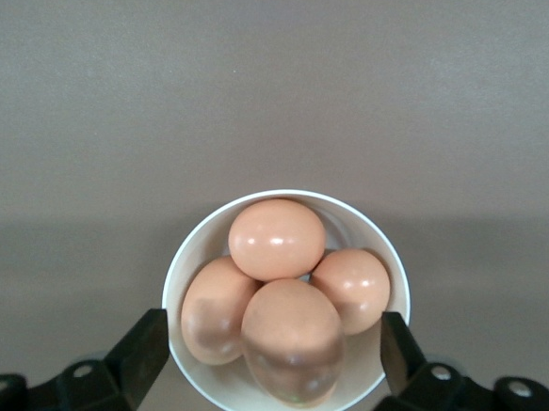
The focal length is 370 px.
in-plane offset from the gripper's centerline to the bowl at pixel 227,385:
27mm left, then 43mm down
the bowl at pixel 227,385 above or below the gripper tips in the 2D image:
below
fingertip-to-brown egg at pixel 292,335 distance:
17mm
